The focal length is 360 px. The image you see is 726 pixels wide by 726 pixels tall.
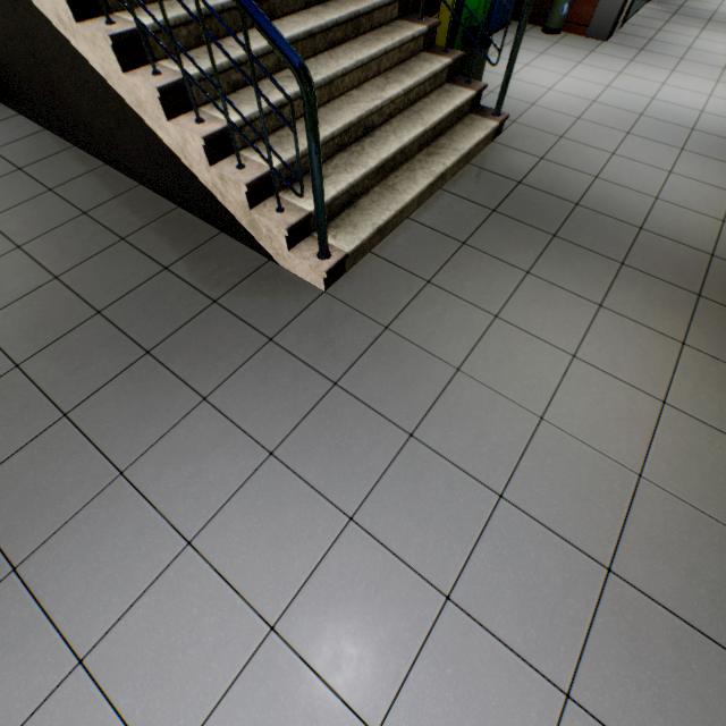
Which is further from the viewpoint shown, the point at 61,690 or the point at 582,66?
the point at 582,66

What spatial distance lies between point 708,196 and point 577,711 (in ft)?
12.6

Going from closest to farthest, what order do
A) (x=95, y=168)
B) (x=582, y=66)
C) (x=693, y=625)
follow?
1. (x=693, y=625)
2. (x=95, y=168)
3. (x=582, y=66)

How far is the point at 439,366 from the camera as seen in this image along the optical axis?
2092mm

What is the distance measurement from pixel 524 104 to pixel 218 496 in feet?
15.6

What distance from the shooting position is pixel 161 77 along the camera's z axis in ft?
6.91

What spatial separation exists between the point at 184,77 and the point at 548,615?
3.15 meters

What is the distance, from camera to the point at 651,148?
3.48 metres

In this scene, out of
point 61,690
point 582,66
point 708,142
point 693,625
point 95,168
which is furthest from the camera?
point 582,66

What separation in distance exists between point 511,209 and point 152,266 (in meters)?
2.74

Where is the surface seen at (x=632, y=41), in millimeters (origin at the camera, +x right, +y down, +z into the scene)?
(3760, -4489, 5066)

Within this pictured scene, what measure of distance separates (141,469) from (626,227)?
11.9ft

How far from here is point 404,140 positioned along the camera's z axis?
9.18 feet

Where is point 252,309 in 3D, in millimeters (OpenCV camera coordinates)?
(-703, -343, 2309)

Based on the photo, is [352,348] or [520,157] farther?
[520,157]

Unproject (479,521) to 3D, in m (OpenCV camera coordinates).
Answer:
(0.53, 0.72, 1.64)

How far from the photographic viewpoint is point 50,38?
2537 mm

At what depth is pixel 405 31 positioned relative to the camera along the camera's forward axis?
10.2 feet

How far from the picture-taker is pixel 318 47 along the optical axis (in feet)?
9.04

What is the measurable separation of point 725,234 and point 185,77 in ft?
12.7

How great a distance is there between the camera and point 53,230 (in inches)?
106

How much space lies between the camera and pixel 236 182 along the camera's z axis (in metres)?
2.17

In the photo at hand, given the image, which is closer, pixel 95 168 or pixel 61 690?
pixel 61 690
